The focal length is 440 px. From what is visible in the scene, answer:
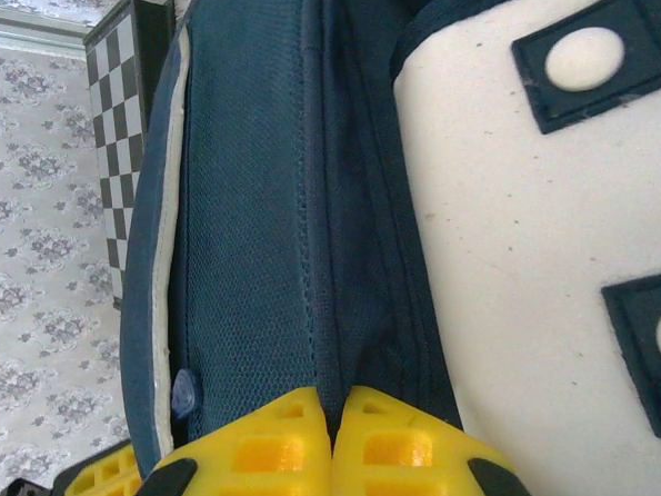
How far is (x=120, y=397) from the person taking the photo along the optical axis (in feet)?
2.137

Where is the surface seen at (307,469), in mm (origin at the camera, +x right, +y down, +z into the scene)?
(-3, 31, 61)

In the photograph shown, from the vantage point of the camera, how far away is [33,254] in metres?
0.587

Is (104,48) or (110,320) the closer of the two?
(104,48)

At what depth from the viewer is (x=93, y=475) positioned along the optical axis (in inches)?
8.13

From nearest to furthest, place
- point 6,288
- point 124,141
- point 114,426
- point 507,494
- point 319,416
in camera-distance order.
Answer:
1. point 507,494
2. point 319,416
3. point 124,141
4. point 6,288
5. point 114,426

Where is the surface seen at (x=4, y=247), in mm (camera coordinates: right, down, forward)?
(-432, -1, 566)

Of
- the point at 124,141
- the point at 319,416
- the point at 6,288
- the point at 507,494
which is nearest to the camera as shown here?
the point at 507,494

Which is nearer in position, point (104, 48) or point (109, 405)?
point (104, 48)

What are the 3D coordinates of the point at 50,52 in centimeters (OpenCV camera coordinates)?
(-39.8, -27.8, 60.7)

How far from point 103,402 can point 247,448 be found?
681 mm

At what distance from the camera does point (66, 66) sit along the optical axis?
62.5 centimetres

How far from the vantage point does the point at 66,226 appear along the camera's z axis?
0.616 metres

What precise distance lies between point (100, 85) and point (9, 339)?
0.353 m

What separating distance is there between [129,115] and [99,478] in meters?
0.392

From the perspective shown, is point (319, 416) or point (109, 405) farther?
point (109, 405)

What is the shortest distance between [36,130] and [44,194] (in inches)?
3.50

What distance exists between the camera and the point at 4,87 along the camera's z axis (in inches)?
22.59

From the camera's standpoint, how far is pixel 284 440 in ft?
0.232

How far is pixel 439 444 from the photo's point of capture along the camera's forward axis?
6.8cm

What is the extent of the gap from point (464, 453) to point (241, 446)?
3.5 cm

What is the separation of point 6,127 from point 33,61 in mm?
104

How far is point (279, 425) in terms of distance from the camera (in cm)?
7.4
